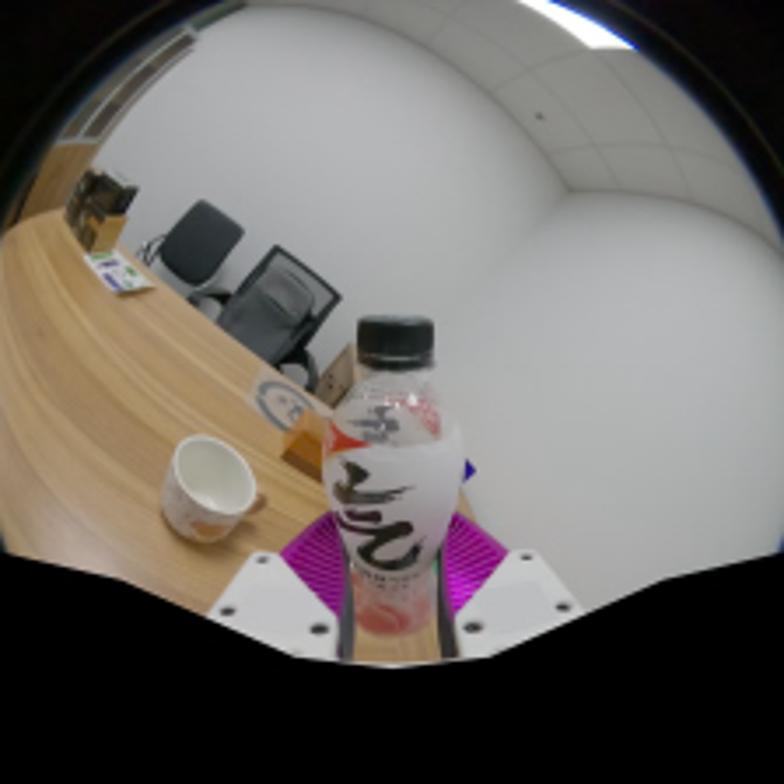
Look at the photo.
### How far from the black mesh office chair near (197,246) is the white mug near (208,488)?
About 54.7 inches, straight-line.

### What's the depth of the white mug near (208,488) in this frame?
I'd say 11.4 inches.

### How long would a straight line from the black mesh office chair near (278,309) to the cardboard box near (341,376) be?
Straight line: 14.8 inches.

